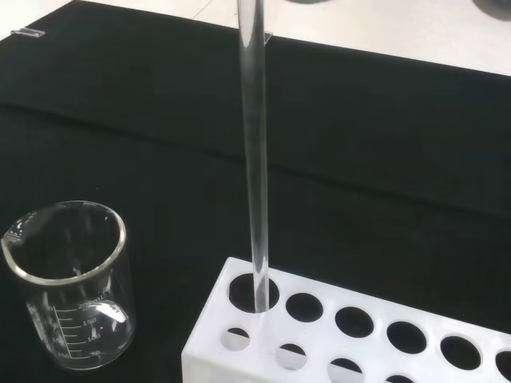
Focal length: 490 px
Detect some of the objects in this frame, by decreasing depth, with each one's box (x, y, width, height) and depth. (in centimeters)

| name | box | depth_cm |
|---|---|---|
| glass beaker | [1, 201, 134, 169] | 33.3 |
| white test tube rack | [182, 258, 329, 125] | 26.4 |

